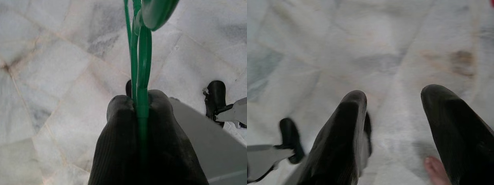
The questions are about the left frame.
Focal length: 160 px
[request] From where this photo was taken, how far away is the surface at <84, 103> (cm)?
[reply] That's 65.0 cm.
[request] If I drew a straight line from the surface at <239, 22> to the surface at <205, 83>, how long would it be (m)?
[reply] That's roughly 0.250 m.
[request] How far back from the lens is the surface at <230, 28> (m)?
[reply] Close to 0.581 m.
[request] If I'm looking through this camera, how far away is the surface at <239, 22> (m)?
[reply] Approximately 0.577 m.
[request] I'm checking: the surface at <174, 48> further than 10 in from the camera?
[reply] Yes
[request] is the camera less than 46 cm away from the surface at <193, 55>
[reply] No
